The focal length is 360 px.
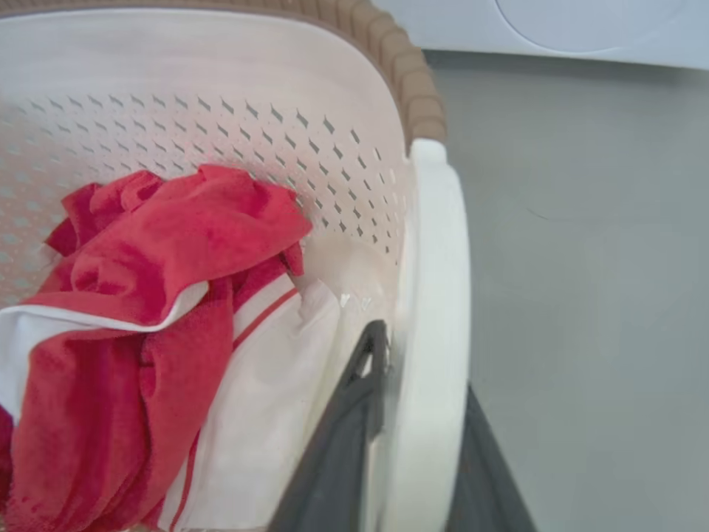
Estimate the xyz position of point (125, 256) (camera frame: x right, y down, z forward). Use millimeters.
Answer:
(-86, -3, 146)

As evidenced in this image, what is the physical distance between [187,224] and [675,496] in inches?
11.34

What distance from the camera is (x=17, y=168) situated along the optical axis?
0.207 m

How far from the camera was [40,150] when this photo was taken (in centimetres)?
20.3

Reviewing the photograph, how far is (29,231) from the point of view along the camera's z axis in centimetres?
22.2

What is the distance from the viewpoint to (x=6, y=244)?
217 mm

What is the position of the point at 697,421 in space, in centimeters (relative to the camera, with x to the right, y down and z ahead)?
(20.3, 9.2, 18.2)

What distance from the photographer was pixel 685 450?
7.05 inches

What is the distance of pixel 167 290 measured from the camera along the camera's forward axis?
0.450 ft

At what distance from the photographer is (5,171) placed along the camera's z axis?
0.206 metres

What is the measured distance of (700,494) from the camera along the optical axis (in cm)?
17.0

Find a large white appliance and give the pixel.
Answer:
(590, 29)
